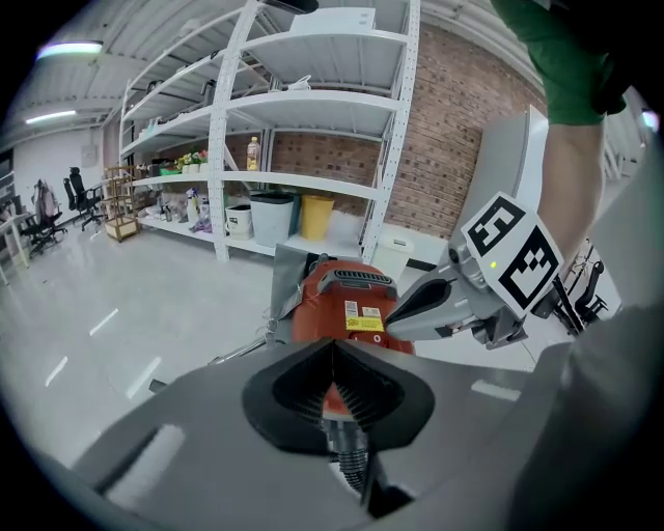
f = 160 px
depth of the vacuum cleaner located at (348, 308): 0.247 m
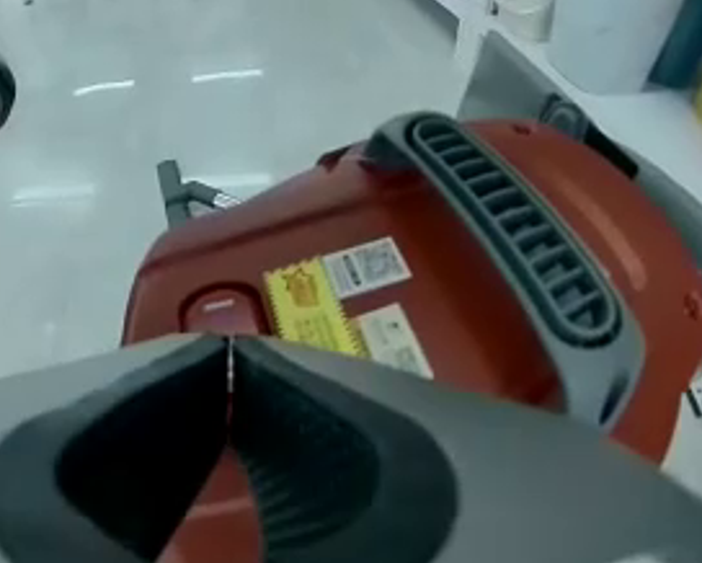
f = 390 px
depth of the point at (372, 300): 0.156 m
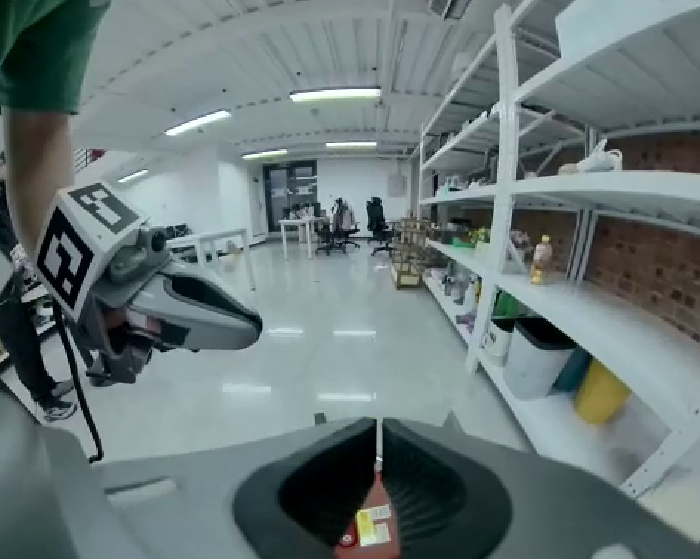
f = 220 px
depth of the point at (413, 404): 0.956 m
